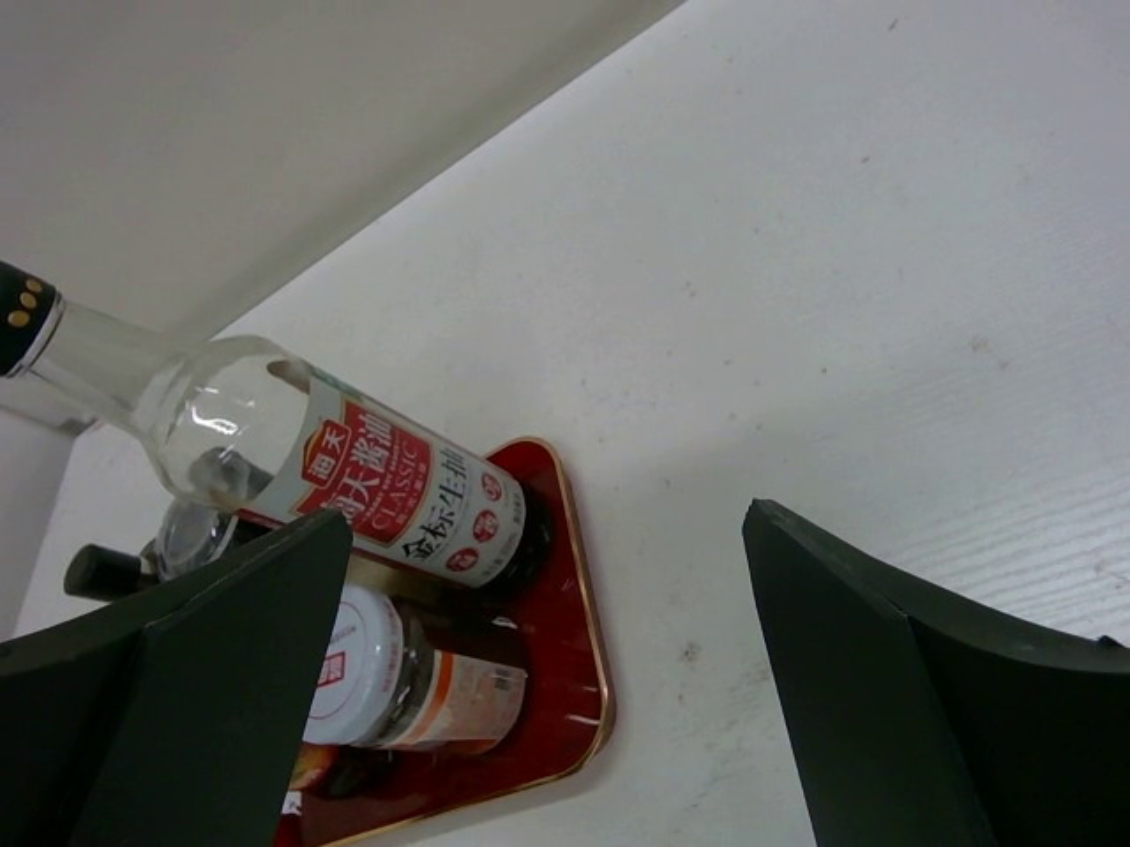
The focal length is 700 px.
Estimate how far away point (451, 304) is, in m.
0.49
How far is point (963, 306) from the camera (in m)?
0.29
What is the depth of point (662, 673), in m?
0.29
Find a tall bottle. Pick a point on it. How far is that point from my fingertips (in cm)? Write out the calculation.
Where the fingertips would meet: at (544, 519), depth ≈ 14.9 cm
Tall bottle: at (355, 468), depth ≈ 25.8 cm
Forward = object depth − fingertip depth = 25.8 − 14.9 = 10.9 cm
Right of the fingertips ≈ -7.4 cm
Down from the fingertips ≈ -0.5 cm
Total distance = √(forward² + right² + down²) = √(10.9² + (-7.4)² + (-0.5)²) = 13.2 cm
